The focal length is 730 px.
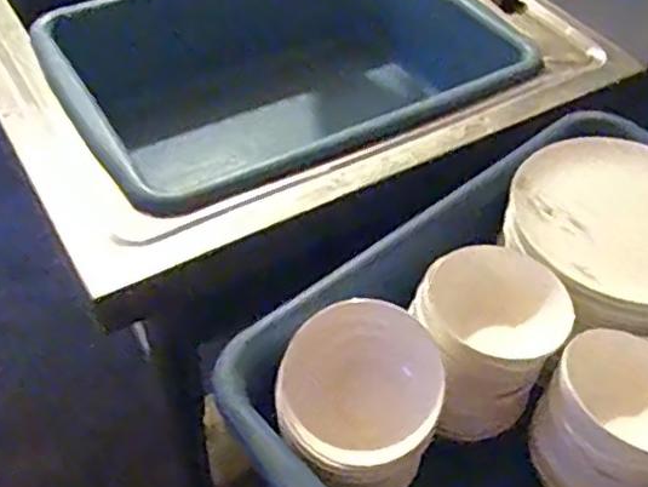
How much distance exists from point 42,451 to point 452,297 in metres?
1.198

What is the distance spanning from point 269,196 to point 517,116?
0.289 metres

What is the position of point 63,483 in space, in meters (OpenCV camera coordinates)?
(-0.535, 0.494, 1.531)

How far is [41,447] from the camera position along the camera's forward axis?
1506 millimetres

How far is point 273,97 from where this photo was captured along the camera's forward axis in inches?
41.57

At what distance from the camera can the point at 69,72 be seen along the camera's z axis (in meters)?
0.778

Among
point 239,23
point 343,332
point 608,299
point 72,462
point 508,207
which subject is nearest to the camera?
point 343,332

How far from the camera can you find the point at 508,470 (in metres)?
0.612

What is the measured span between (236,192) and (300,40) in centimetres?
44.7

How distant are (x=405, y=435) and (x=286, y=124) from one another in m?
0.600

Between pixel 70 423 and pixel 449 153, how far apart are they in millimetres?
1094

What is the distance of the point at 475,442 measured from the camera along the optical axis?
24.36 inches

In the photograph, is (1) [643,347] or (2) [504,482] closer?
(1) [643,347]

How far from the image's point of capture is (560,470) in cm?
54.9

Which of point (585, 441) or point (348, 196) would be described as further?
point (348, 196)

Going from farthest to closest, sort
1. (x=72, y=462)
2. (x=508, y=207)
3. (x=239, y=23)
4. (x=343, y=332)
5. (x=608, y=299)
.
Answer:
(x=72, y=462) > (x=239, y=23) > (x=508, y=207) > (x=608, y=299) > (x=343, y=332)

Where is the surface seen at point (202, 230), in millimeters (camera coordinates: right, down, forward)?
(-108, -12, 657)

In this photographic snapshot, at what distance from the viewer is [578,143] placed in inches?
28.52

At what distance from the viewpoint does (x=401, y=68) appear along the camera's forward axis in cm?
107.0

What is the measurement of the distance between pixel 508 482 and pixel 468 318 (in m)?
0.143

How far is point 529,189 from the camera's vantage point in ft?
2.179

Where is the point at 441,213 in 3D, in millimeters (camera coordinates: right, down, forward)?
(107, -27, 661)
